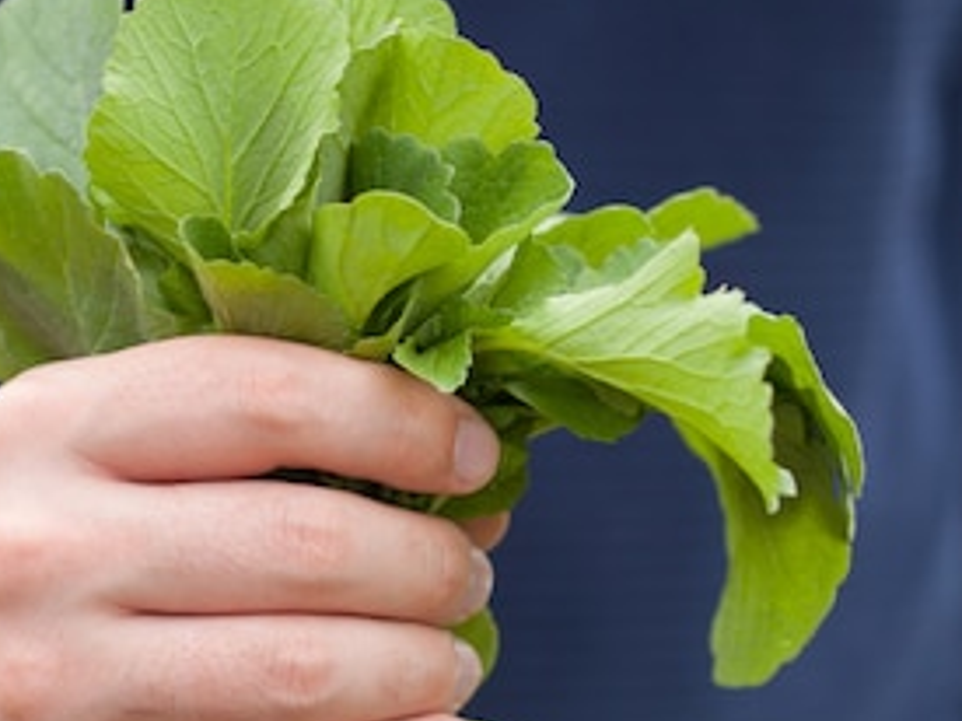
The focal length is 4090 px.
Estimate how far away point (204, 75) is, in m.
0.630
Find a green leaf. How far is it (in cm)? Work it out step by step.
Location: (792, 533)
Endpoints: (760, 684), (795, 327)
Size in the image = √((795 − 760)² + (684 − 327)²) = 359 px
Physical size ≈ 5.9 cm
Distance = focal length × physical size ÷ size in the image = 4090 × 5.9 ÷ 359 = 67.2 cm
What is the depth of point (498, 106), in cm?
63.9
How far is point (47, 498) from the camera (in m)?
0.669
